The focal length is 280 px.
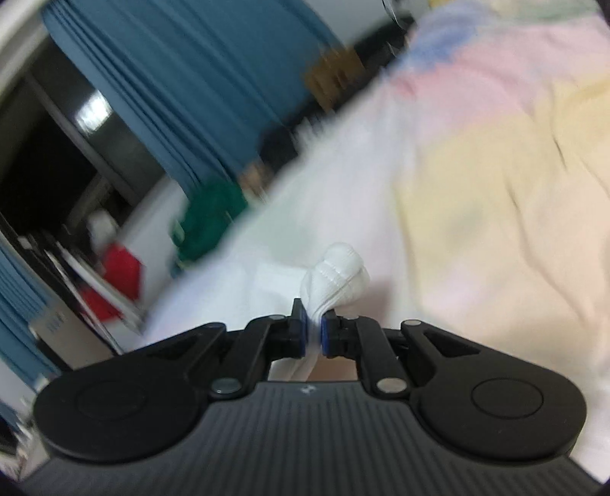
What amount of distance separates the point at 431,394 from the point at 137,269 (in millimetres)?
1306

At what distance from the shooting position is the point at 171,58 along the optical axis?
118.6 cm

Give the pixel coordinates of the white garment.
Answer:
(335, 274)

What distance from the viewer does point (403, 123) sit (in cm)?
35.6

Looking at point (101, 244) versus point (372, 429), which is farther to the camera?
point (101, 244)

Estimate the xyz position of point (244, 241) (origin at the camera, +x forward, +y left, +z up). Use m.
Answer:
(0.432, 0.103, -0.002)

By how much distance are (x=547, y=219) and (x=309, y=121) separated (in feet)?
5.005

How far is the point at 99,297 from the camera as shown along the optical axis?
94.7 cm

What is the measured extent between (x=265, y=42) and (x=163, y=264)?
4.630 feet

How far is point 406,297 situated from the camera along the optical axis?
0.187 metres

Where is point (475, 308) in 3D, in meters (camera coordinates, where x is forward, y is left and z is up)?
(0.145, -0.096, -0.040)

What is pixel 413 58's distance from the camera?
0.543m

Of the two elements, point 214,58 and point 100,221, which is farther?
point 100,221

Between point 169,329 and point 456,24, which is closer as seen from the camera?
point 169,329

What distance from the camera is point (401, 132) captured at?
1.135ft

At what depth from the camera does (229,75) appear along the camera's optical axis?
1.338m

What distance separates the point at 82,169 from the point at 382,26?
1.885 m

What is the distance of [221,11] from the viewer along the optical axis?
1.213 m
